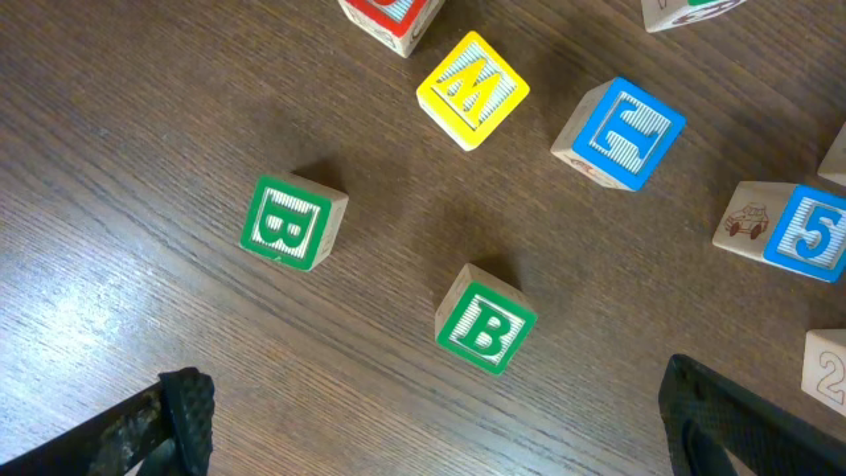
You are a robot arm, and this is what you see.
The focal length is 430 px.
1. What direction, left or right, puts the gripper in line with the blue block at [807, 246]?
Right
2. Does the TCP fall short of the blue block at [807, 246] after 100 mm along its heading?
No
